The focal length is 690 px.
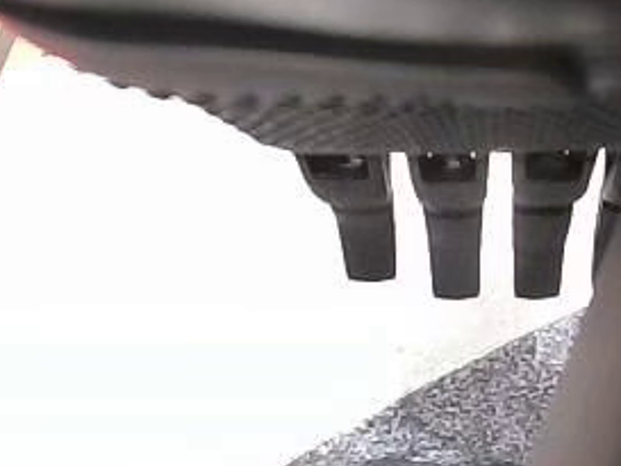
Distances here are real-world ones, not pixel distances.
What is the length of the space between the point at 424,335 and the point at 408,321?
0.02 metres

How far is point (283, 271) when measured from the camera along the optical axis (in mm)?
553

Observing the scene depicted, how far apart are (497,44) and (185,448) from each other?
501 mm

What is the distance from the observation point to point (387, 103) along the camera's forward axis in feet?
0.26

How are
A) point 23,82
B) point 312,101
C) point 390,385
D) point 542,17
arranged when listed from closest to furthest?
point 542,17 → point 312,101 → point 390,385 → point 23,82

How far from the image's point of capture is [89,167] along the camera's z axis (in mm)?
611

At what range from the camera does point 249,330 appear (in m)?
0.54

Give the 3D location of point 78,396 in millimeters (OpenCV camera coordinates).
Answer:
(-160, 120, 551)

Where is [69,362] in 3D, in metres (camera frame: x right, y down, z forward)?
(-0.167, 0.097, 0.561)

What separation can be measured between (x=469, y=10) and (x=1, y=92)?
640 millimetres

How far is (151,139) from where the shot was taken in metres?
0.61

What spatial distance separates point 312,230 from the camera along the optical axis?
1.837ft

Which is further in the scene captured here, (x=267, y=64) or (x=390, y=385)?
(x=390, y=385)

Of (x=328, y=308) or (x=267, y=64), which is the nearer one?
(x=267, y=64)

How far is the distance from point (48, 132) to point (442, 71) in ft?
1.95

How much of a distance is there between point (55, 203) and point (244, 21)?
0.56 meters

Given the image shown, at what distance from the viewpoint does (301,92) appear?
0.08 m

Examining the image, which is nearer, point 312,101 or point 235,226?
point 312,101

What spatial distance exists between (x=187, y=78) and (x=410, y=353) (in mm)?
449

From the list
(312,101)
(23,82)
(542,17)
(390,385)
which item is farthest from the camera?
(23,82)

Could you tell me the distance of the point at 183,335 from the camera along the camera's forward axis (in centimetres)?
55.1

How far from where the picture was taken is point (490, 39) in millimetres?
64

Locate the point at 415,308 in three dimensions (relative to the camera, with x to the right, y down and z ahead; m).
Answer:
(0.077, 0.056, 0.521)
